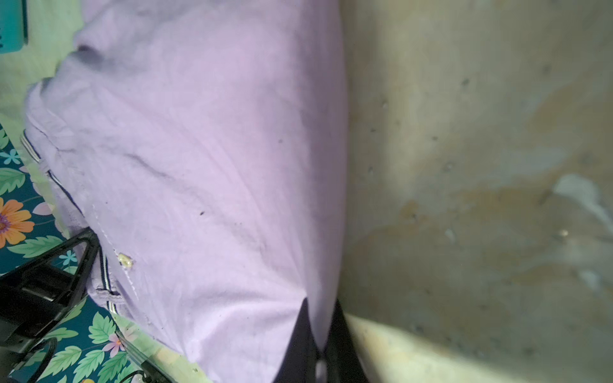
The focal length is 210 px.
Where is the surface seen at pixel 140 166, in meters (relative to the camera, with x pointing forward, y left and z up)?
(0.108, 0.086, 0.011)

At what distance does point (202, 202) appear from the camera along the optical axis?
9.3cm

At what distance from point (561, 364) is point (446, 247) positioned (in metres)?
0.041

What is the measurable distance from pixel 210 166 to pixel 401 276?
79mm

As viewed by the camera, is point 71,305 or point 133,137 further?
point 71,305

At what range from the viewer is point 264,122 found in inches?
2.47

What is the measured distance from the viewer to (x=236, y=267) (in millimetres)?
103

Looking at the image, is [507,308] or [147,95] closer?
[507,308]

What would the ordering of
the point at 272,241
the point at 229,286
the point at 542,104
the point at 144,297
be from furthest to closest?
the point at 144,297
the point at 229,286
the point at 272,241
the point at 542,104

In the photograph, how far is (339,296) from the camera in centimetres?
9.5

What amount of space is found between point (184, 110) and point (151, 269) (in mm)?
141

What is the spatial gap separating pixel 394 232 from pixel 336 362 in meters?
0.040

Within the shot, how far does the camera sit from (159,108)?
8.1cm

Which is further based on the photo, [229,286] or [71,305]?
[71,305]

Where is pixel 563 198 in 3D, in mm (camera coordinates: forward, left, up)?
(49, -58, -2)

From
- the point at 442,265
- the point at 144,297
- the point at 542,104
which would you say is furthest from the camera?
the point at 144,297

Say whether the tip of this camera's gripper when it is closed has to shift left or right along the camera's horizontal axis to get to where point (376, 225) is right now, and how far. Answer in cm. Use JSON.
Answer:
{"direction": "right", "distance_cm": 2.3}

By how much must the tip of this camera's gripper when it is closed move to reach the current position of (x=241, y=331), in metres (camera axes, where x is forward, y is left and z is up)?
(0.024, 0.039, -0.023)

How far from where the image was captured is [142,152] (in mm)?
102

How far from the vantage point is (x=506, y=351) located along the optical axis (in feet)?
0.216

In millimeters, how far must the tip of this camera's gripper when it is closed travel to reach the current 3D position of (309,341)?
28

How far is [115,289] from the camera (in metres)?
0.265

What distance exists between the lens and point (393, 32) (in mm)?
54

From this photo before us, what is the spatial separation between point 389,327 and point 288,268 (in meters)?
0.046

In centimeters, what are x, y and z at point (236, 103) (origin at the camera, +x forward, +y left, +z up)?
(6.3, 2.2, 2.4)

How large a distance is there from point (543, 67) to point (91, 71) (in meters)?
0.161

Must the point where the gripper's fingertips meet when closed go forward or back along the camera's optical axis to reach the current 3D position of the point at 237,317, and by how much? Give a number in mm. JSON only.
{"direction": "forward", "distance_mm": 21}
